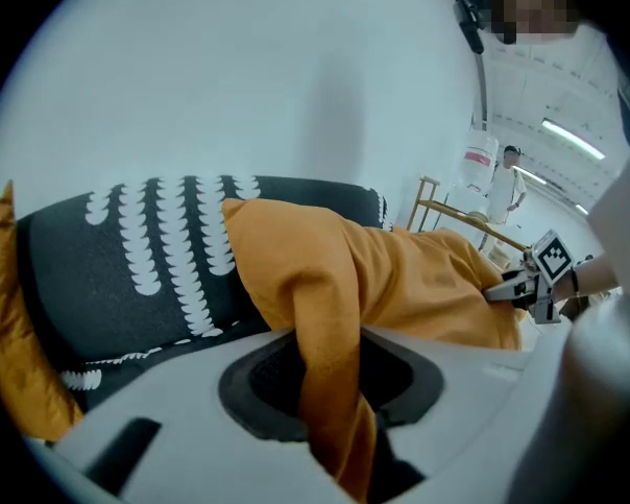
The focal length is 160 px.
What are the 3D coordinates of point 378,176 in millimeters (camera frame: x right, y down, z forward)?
(244, -293, 551)

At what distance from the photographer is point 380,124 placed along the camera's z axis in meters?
0.422

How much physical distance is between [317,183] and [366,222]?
8.40 inches

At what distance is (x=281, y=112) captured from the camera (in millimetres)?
262

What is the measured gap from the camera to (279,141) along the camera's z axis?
297mm

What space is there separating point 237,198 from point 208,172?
0.087 meters

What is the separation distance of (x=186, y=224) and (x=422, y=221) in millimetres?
1146

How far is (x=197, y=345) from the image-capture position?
248 mm

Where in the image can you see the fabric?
[334, 404]

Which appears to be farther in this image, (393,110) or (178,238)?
(393,110)

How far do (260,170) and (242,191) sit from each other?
0.082m

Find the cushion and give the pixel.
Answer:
[402,279]

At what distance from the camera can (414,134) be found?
1.816 ft

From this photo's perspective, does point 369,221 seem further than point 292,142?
Yes

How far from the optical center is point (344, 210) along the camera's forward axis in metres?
0.427

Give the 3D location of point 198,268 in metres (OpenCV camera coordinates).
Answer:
(-0.199, 0.029, 0.238)

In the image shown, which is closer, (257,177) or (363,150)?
(257,177)

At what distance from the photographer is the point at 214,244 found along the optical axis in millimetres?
247

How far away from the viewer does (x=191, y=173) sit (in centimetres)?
23.2
